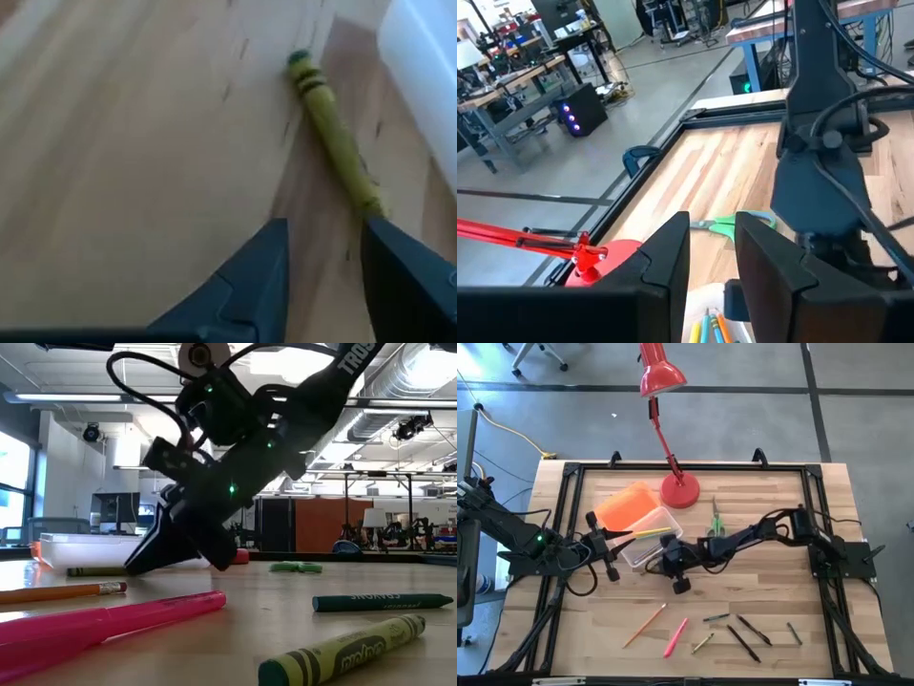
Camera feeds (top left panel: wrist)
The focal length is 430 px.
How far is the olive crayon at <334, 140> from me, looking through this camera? Measured from the camera, the olive crayon at <334, 140> is 121 millimeters away.
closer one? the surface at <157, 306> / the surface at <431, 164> Out of the surface at <157, 306> and the surface at <431, 164>, closest to the camera is the surface at <157, 306>.
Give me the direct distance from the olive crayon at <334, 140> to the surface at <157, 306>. distance from the olive crayon at <334, 140> to the surface at <157, 306> is roughly 64 millimeters
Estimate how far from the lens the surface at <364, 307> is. Seen from the camera, the surface at <364, 307> lies at a depth of 110 millimeters.
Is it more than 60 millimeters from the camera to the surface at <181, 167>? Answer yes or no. yes
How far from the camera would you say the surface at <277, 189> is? The depth of the surface at <277, 189> is 119 millimeters.
